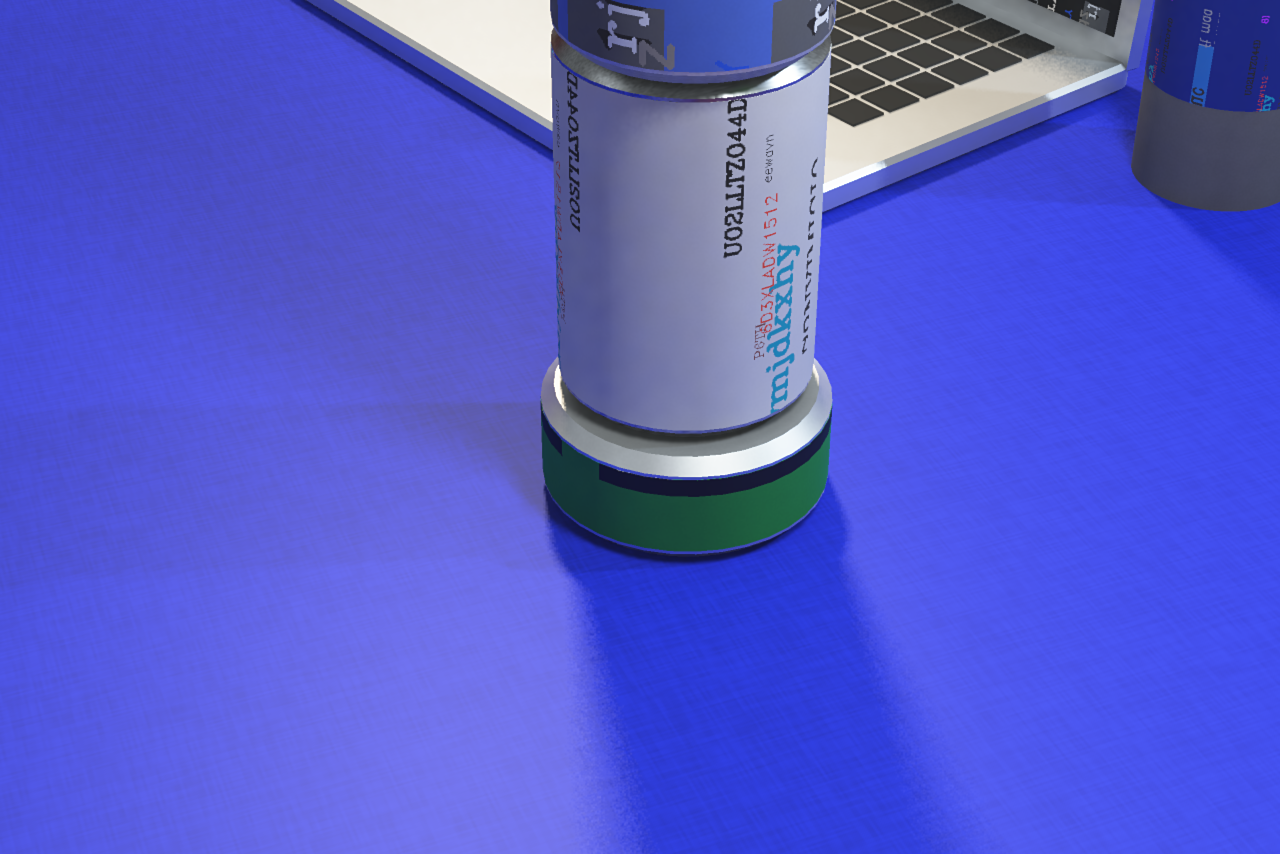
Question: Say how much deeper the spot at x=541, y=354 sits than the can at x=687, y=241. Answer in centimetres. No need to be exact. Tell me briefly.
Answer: In this image, the spot at x=541, y=354 is behind the can at x=687, y=241 by roughly 14 cm.

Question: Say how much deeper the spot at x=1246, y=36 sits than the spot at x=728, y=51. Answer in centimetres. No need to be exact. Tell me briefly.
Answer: In this image, the spot at x=1246, y=36 is behind the spot at x=728, y=51 by roughly 21 cm.

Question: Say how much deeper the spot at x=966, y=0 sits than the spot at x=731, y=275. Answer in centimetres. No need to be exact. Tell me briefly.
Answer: In this image, the spot at x=966, y=0 is behind the spot at x=731, y=275 by roughly 34 cm.

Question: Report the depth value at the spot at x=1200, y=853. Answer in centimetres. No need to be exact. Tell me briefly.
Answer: From the lens, the spot at x=1200, y=853 is about 52 cm away.

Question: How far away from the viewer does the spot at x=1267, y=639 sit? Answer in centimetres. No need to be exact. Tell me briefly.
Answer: Along the camera's viewing axis, the spot at x=1267, y=639 is 58 cm out.

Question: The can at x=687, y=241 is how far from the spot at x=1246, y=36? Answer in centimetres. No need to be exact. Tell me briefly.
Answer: The Euclidean distance from the spot at x=1246, y=36 to the can at x=687, y=241 measures 28 cm.

